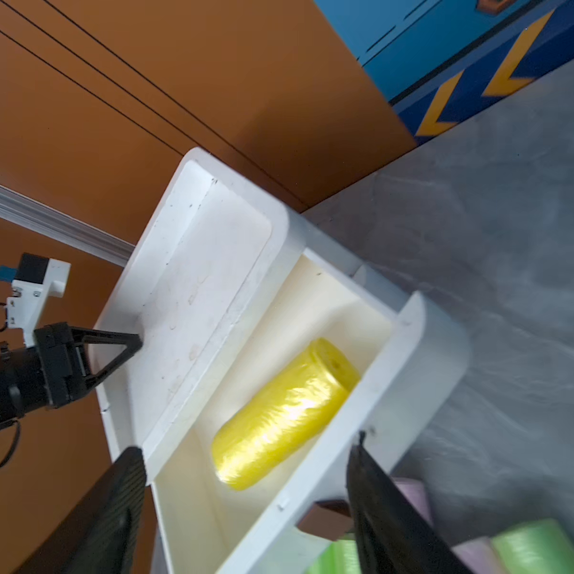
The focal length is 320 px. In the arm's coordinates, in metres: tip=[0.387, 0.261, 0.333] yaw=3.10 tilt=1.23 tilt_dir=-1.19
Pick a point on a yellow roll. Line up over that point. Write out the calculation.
Yellow roll: at (295, 405)
Spot straight below the gripper: (528, 493)
Error right in the picture ≈ -0.076 m
Error up in the picture ≈ 0.047 m
Picture right, in the arm's axes = (cos(yaw), sin(yaw)) = (cos(3.10), sin(3.10)) = (-0.999, 0.042)
Picture up, in the arm's axes = (-sin(yaw), cos(yaw)) = (-0.042, -0.999)
Move = error right * picture right + error up * picture up = -0.076 * (-0.999, 0.042) + 0.047 * (-0.042, -0.999) = (0.074, -0.050) m
New position = tip + move = (0.387, 0.261) + (0.074, -0.050) = (0.461, 0.211) m
Distance to move = sqrt(0.074^2 + (-0.050)^2) = 0.089 m
Lined up to begin with (within 0.02 m)? 0.089 >= 0.02, so no
